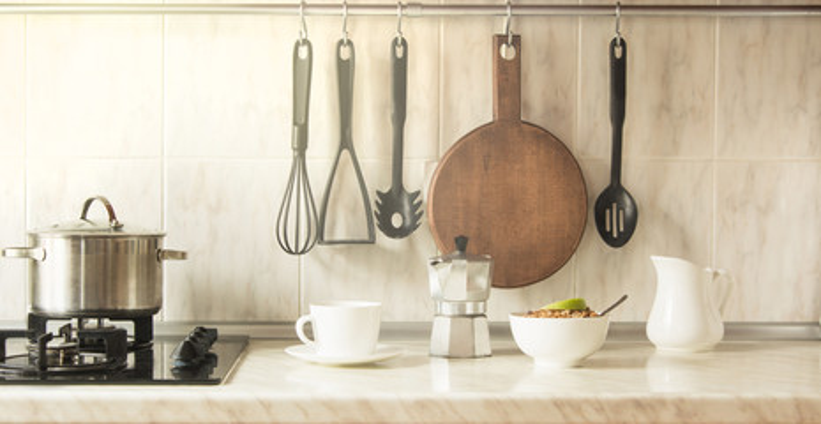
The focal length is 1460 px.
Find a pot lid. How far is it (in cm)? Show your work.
Location: (96, 225)
Edges: (30, 232), (163, 234)
Size in the image = sqrt((163 - 30)**2 + (234 - 232)**2) = 133 px
Actual size ~ 17.9 cm
Depth = focal length * actual size / size in the image = 1460 * 17.9 / 133 = 196.5 cm
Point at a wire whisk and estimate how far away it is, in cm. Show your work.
Location: (299, 182)
Edges: (295, 253), (302, 32)
Size in the image = sqrt((302 - 295)**2 + (253 - 32)**2) = 221 px
Actual size ~ 32.7 cm
Depth = focal length * actual size / size in the image = 1460 * 32.7 / 221 = 216.0 cm
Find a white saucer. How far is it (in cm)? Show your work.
Location: (343, 361)
Edges: (285, 352), (401, 354)
Size in the image = sqrt((401 - 285)**2 + (354 - 352)**2) = 116 px
Actual size ~ 15.4 cm
Depth = focal length * actual size / size in the image = 1460 * 15.4 / 116 = 193.8 cm
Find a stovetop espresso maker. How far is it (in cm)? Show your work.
Location: (459, 302)
Edges: (459, 357), (461, 235)
Size in the image = sqrt((461 - 459)**2 + (357 - 235)**2) = 122 px
Actual size ~ 16.5 cm
Depth = focal length * actual size / size in the image = 1460 * 16.5 / 122 = 197.5 cm
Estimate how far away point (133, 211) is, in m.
2.171
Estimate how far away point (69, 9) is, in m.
2.129
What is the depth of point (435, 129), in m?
2.180
